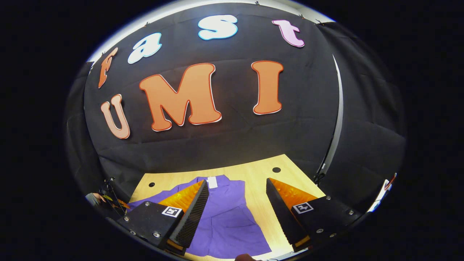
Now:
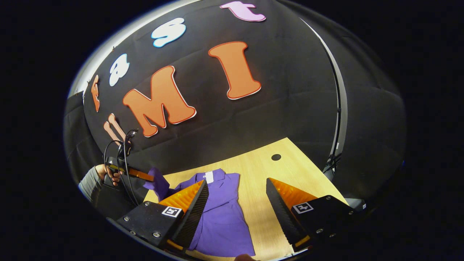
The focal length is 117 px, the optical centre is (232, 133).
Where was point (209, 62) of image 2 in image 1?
[248, 74]
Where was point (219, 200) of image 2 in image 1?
[228, 204]
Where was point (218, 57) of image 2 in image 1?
[258, 72]
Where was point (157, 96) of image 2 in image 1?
[185, 91]
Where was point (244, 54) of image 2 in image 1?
[278, 76]
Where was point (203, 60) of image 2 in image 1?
[243, 70]
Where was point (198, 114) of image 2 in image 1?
[222, 120]
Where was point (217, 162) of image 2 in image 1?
[218, 168]
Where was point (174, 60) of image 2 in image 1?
[216, 59]
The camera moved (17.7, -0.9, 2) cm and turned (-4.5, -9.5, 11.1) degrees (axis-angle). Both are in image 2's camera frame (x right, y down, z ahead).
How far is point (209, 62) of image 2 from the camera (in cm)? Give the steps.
In image 1: (248, 74)
Lens distortion: too large to triangulate
Depth ≈ 39.1 cm
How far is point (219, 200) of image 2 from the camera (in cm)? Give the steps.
In image 1: (228, 204)
Lens distortion: too large to triangulate
Depth ≈ 44.7 cm
